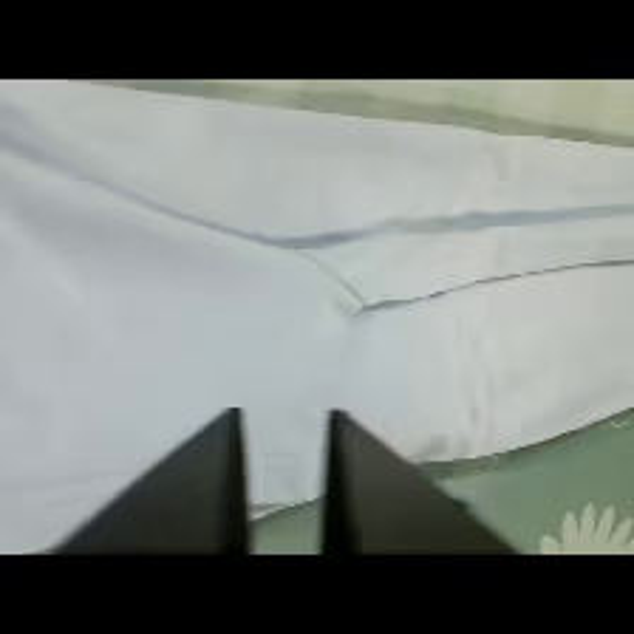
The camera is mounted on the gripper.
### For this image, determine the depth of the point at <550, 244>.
It's 15.1 in away.

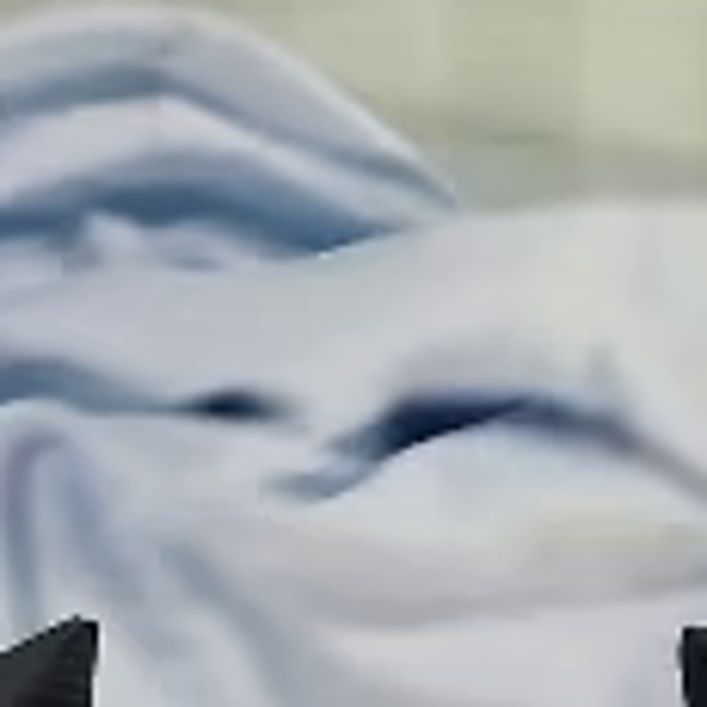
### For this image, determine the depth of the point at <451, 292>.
It's 13.3 in away.

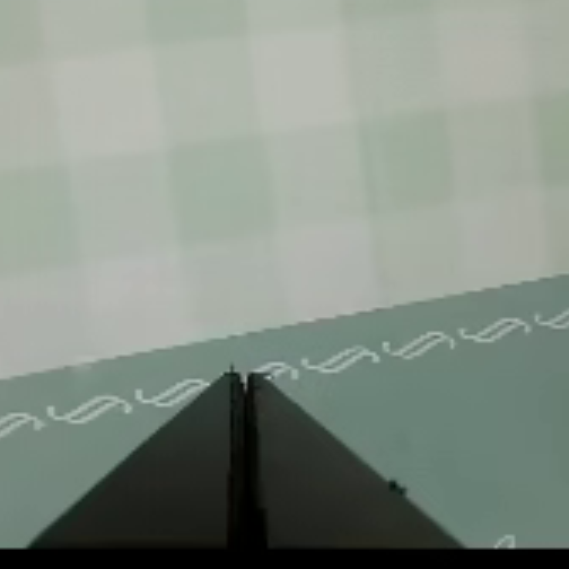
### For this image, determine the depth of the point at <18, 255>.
It's 12.2 in away.

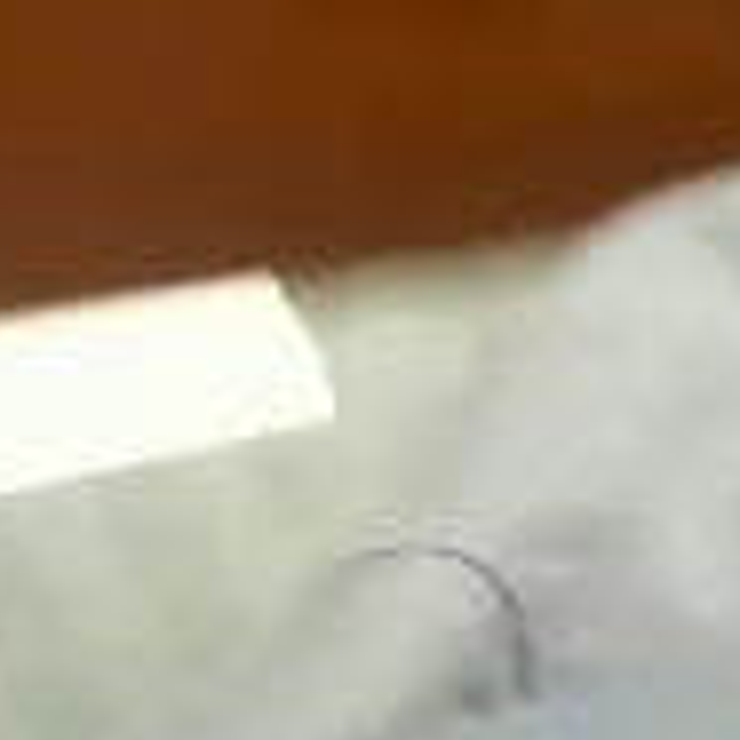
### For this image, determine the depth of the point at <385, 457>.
It's 34.3 in away.

